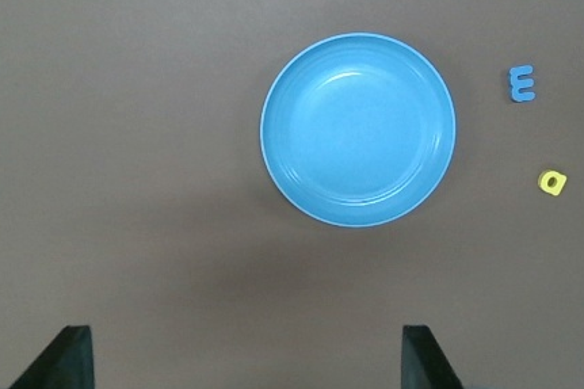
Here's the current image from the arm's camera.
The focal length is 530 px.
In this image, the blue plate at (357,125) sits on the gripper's right.
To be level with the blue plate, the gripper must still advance 38.8 centimetres.
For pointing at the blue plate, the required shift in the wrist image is up.
